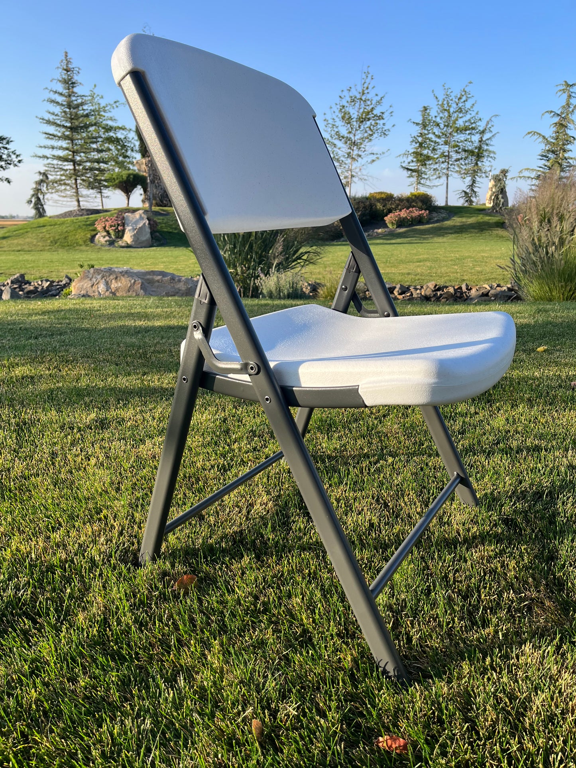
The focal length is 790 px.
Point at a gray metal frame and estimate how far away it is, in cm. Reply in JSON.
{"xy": [268, 390], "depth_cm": 99.5}
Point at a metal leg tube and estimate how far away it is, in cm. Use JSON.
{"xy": [177, 432], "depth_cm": 114.0}
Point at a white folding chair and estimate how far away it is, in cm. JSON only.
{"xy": [301, 348], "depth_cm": 119.5}
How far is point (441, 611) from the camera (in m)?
1.11
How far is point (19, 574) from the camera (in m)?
1.23
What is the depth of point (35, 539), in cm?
132.1
